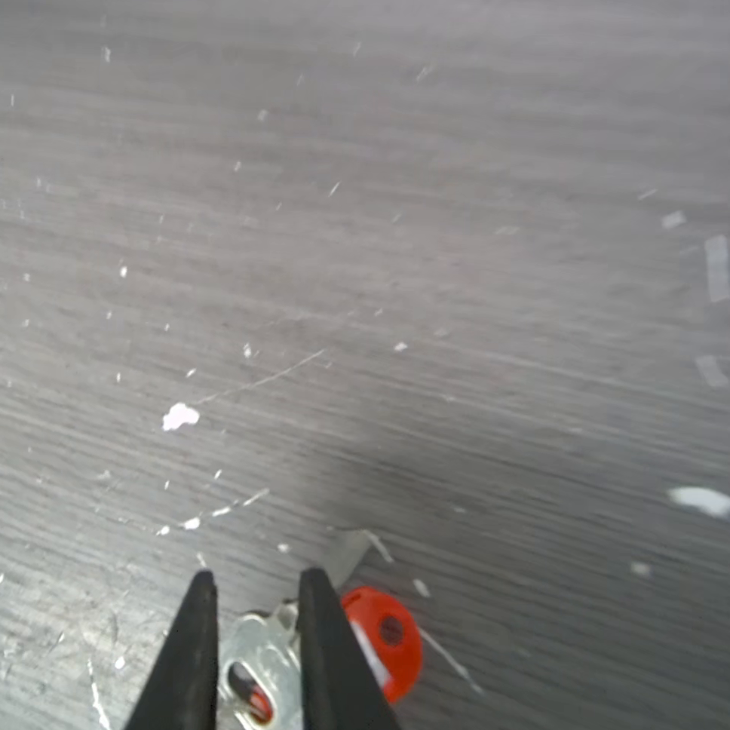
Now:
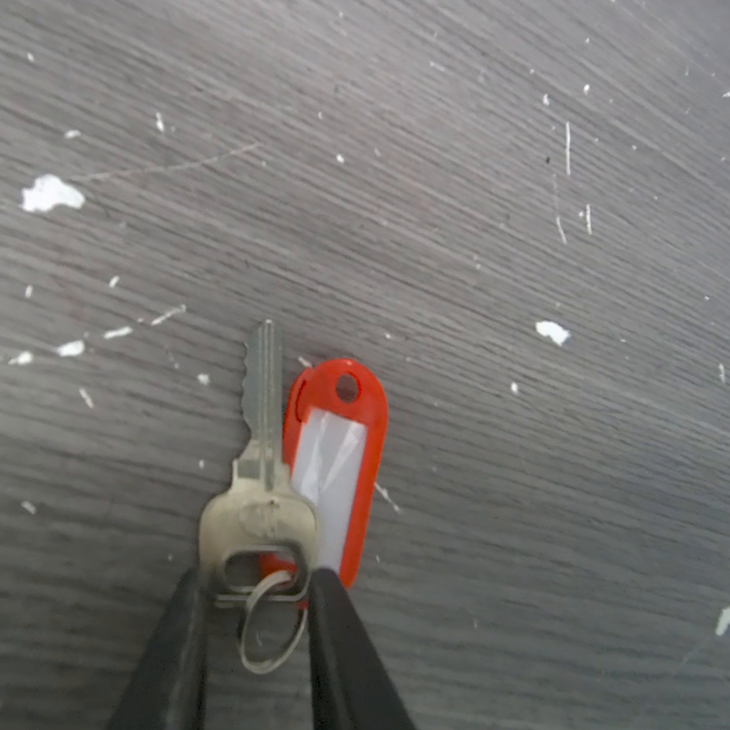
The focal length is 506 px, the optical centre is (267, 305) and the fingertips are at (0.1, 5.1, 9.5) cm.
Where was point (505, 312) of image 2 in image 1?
[617, 478]
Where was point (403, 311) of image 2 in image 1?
[476, 484]
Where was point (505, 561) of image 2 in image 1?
out of view
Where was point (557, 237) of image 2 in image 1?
[700, 380]
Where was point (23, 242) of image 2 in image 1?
[163, 451]
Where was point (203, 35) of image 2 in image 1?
[278, 274]
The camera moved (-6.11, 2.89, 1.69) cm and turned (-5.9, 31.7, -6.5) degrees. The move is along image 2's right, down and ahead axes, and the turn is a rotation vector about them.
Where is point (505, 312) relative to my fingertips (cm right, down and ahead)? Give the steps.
In image 1: (617, 478)
Lens distortion: small
With the camera's turn undone = (617, 478) rotated by (5.9, -31.7, 6.5) degrees = (275, 414)
Disparity in x = 275 - 505 = -230 px
Pixels from centre = 275 - 267 = 8 px
Depth = (focal length * move right - pixels from centre * move ahead) / disparity = (506 * (-6.11) - 8 * 1.69) / (-230) = (-3091.66 - 13.52) / (-230) = -3105.18 / (-230) = 13.5 cm
Right of the camera = (x - centre x) * depth / focal length = (505 - 267) * 13.5 / 506 = 6.3 cm
Down from the camera = (y - centre y) * depth / focal length = (312 - 305) * 13.5 / 506 = 0.2 cm
From the fingertips = (right, down, depth) - fingertips = (6.3, 0.2, 13.5) - (0.1, 5.1, 9.5) = (6.2, -4.9, 4.0) cm
Between the fingers? no
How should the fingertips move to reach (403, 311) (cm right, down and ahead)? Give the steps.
In image 1: (476, 484)
Lens distortion: small
With the camera's turn undone = (476, 484) rotated by (5.9, -31.7, 6.5) degrees = (166, 423)
Disparity in x = 166 - 403 = -237 px
Pixels from centre = 166 - 267 = -101 px
Depth = (focal length * move right - pixels from centre * move ahead) / disparity = (506 * (-6.11) - (-101) * 1.69) / (-237) = (-3091.66 - (-170.69)) / (-237) = -2920.97 / (-237) = 12.3 cm
Right of the camera = (x - centre x) * depth / focal length = (403 - 267) * 12.3 / 506 = 3.3 cm
Down from the camera = (y - centre y) * depth / focal length = (311 - 305) * 12.3 / 506 = 0.1 cm
From the fingertips = (right, down, depth) - fingertips = (3.3, 0.1, 12.3) - (0.1, 5.1, 9.5) = (3.2, -5.0, 2.8) cm
Between the fingers? no
